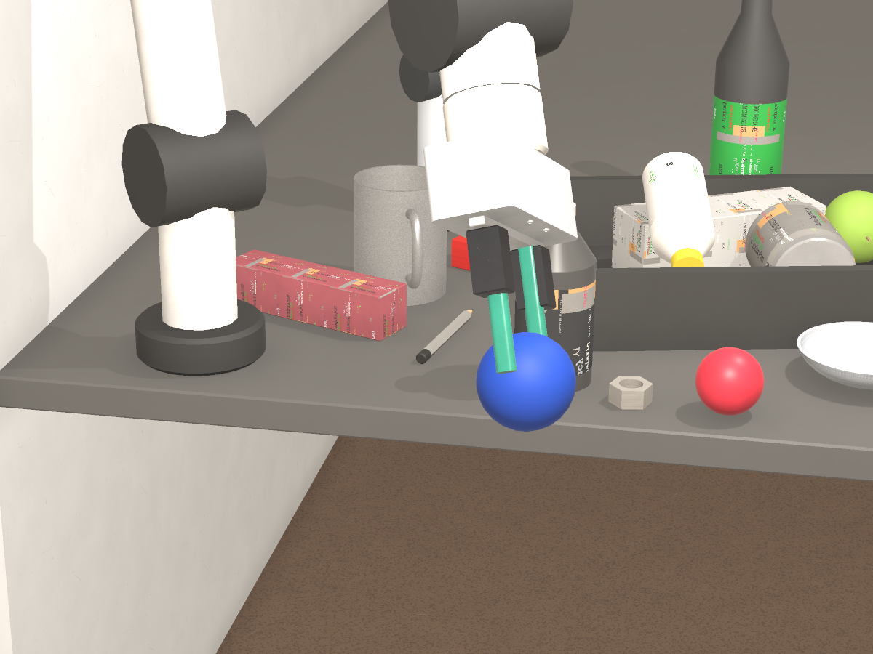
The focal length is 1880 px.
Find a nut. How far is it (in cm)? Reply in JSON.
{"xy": [631, 392], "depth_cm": 157.4}
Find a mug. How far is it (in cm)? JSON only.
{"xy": [399, 231], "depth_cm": 177.8}
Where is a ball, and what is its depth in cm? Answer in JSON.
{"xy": [729, 381], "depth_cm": 153.8}
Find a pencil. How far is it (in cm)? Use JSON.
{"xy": [444, 336], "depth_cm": 170.8}
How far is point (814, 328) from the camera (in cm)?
168.3
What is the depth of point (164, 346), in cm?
163.2
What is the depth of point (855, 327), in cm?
169.6
